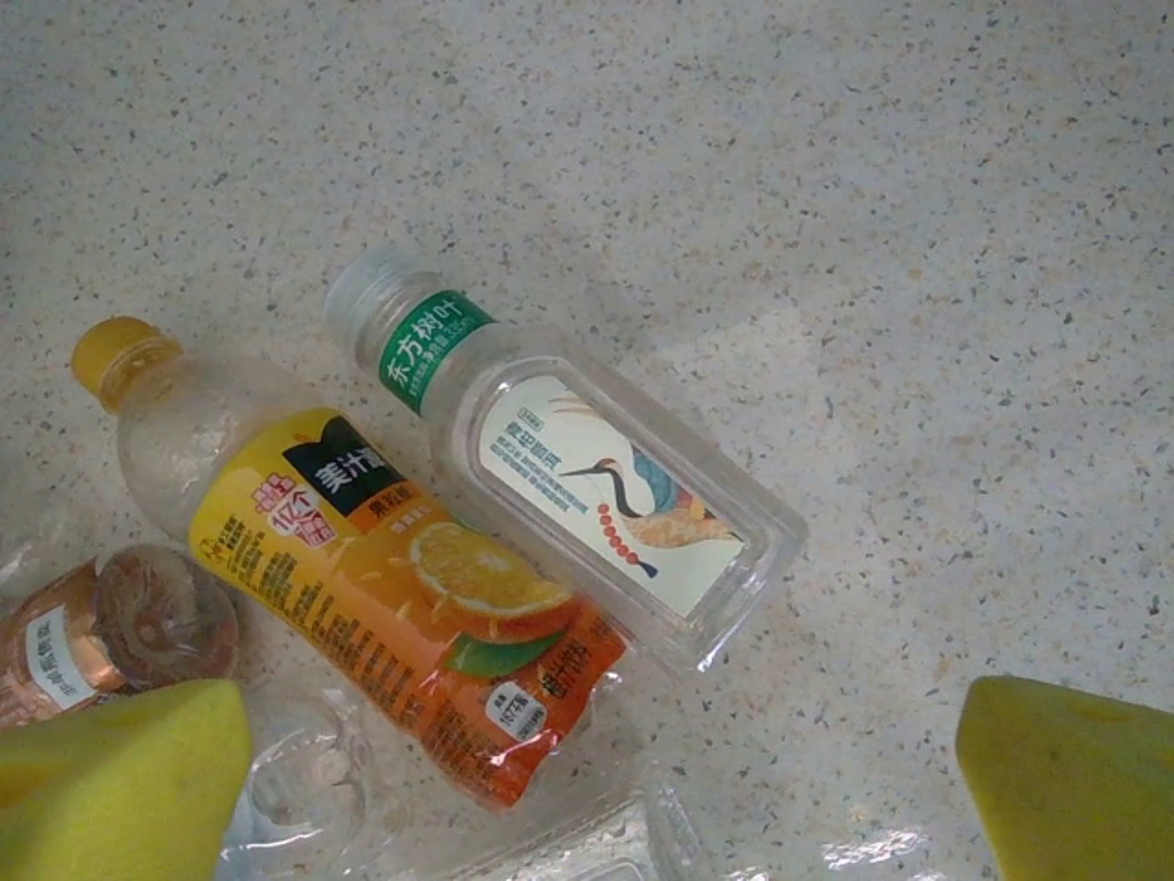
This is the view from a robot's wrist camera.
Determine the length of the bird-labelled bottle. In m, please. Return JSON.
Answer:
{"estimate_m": 0.158}
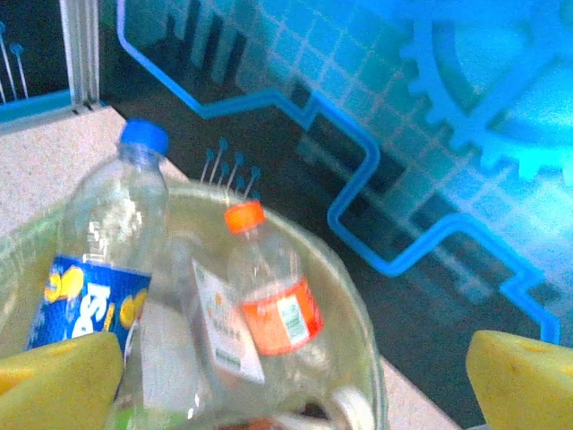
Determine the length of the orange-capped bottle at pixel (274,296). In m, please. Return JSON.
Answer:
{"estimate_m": 0.115}
